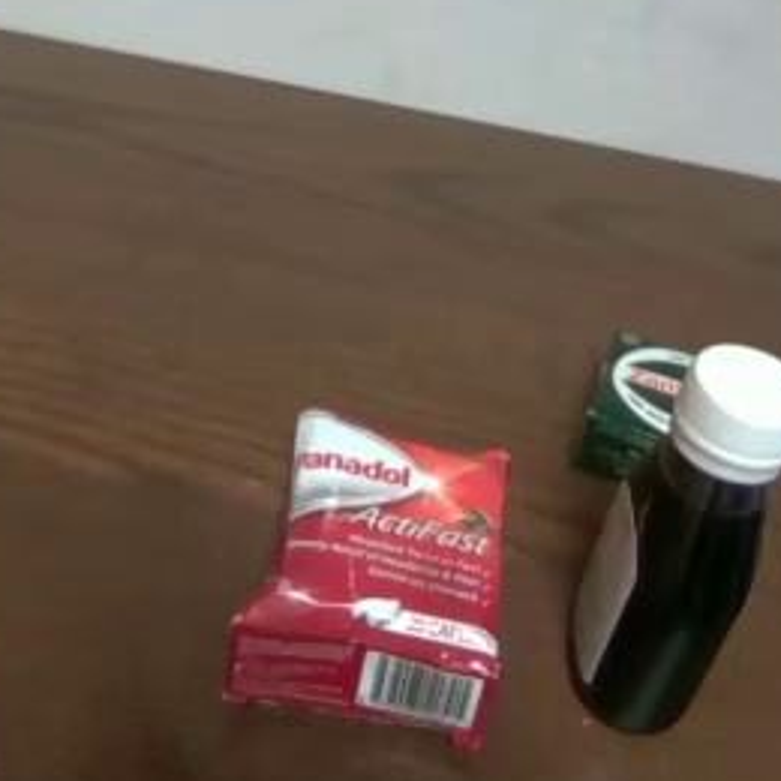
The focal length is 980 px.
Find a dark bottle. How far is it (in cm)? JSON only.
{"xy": [674, 557], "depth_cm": 24.0}
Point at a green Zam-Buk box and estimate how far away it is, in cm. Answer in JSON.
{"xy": [641, 376], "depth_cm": 37.3}
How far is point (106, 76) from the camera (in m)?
0.60
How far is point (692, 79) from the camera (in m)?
0.59
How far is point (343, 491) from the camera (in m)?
0.28
